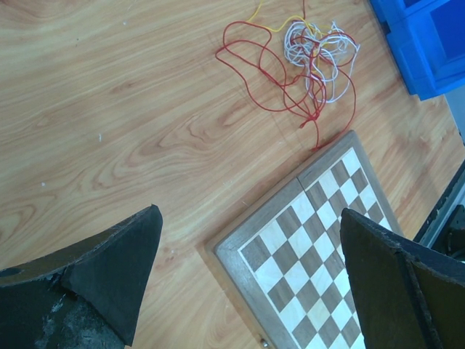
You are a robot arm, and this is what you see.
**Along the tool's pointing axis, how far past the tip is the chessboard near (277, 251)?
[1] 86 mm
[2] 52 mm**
1

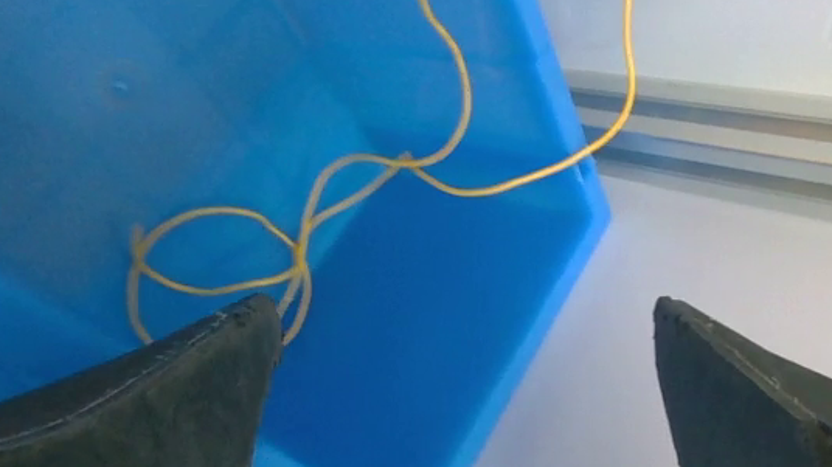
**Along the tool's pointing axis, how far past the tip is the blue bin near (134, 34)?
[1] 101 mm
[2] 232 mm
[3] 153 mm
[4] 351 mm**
1

